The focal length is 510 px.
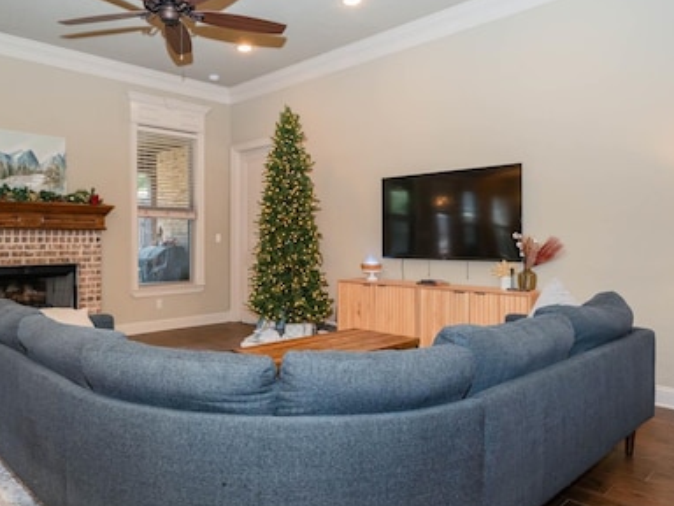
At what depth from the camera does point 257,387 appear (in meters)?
1.46

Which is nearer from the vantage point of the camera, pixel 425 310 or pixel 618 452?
pixel 618 452

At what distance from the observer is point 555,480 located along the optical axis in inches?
84.4

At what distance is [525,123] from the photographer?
173 inches

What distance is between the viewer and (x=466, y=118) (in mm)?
4753

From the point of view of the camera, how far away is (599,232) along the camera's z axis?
160 inches

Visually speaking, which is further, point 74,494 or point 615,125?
point 615,125

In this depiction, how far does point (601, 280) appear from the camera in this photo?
13.3ft

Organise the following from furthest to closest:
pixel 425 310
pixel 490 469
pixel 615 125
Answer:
pixel 425 310, pixel 615 125, pixel 490 469

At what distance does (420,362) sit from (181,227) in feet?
18.2

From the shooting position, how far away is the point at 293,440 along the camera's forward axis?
1427 millimetres

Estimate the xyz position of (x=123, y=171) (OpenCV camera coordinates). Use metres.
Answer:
(-2.60, -0.99, 5.88)

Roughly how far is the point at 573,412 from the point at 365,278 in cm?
328

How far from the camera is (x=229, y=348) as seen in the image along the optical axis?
526cm

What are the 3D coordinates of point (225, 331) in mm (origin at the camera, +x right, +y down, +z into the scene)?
(-1412, 968, 6267)

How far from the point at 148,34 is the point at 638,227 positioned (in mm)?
4458

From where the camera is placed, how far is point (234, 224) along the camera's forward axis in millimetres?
6996

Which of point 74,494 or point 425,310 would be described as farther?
point 425,310

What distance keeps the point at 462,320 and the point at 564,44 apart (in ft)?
7.74

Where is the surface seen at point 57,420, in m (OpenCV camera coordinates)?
(-0.98, 0.58, 1.70)

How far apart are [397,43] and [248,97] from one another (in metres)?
2.39

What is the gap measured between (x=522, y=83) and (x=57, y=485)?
4.30m

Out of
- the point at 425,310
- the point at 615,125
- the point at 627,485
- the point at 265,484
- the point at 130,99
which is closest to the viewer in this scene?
the point at 265,484
